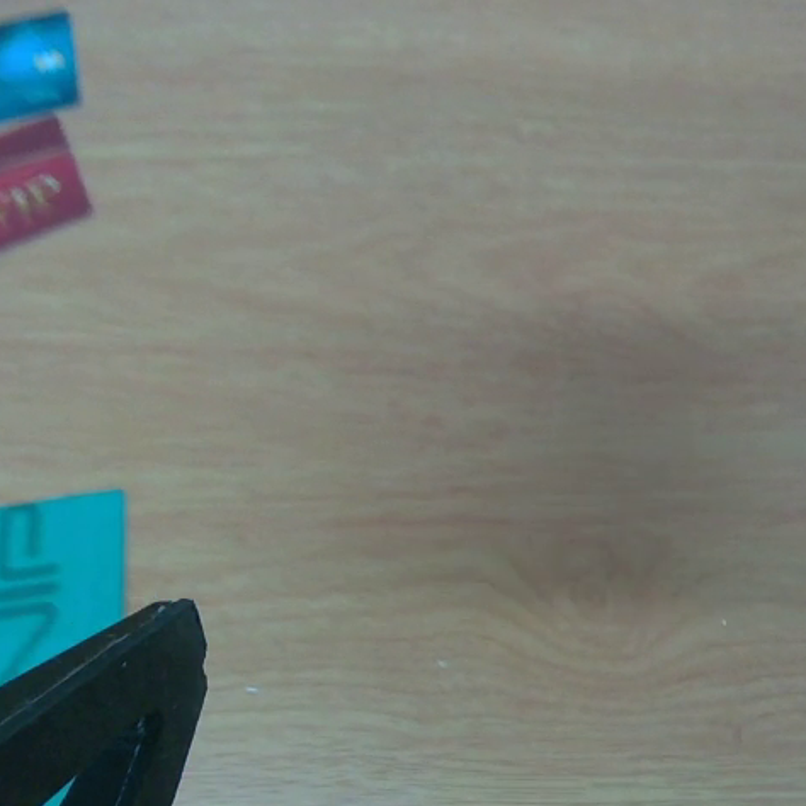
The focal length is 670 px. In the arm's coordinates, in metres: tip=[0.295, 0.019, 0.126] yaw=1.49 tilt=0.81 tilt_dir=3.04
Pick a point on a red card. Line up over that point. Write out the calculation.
Red card: at (22, 179)
Where the gripper would land: (501, 648)
Gap right in the picture ≈ -0.185 m
Gap up in the picture ≈ 0.169 m
Picture right, in the arm's axes = (cos(yaw), sin(yaw)) = (cos(1.49), sin(1.49)) = (0.081, 0.997)
Picture up, in the arm's axes = (-sin(yaw), cos(yaw)) = (-0.997, 0.081)
Move = gap right · picture right + gap up · picture up = -0.185 · (0.081, 0.997) + 0.169 · (-0.997, 0.081) = (-0.183, -0.171) m
Target = tip + move = (0.295, 0.019) + (-0.183, -0.171) = (0.112, -0.152) m
Length of the move = √((-0.183)² + (-0.171)²) = 0.250 m
Lined up to begin with (within 0.02 m)? 0.250 ≥ 0.02, so no
